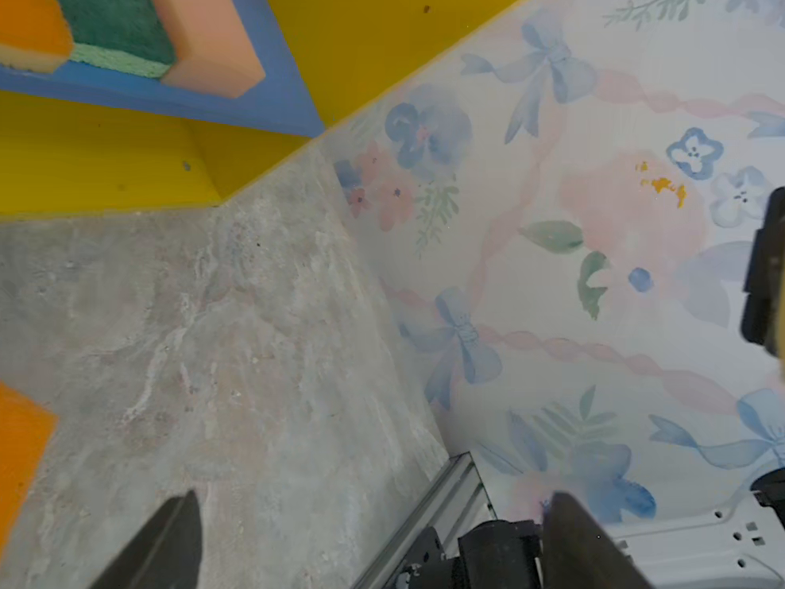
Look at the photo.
measured fingertip distance to the dark green sponge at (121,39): 10 inches
